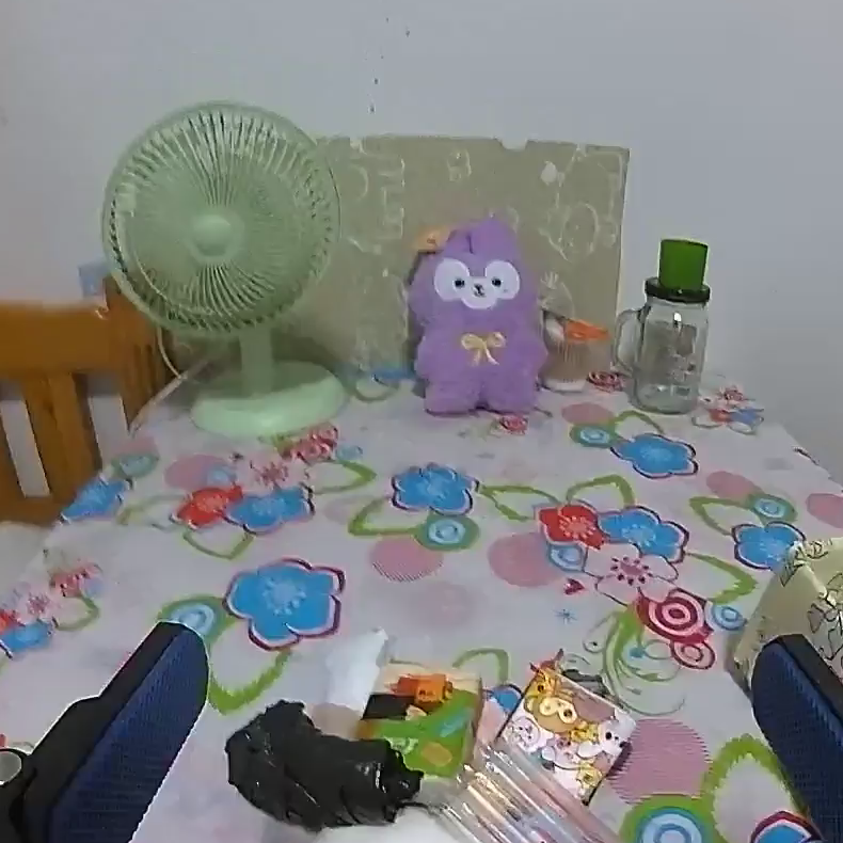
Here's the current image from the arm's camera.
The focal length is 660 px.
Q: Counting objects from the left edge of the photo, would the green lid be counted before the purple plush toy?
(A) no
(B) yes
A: (A)
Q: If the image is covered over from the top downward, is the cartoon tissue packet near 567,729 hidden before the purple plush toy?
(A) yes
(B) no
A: (B)
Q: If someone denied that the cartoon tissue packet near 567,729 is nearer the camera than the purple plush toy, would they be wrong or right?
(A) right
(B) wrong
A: (B)
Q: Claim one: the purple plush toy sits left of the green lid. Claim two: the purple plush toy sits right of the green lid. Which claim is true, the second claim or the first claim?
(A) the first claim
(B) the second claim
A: (A)
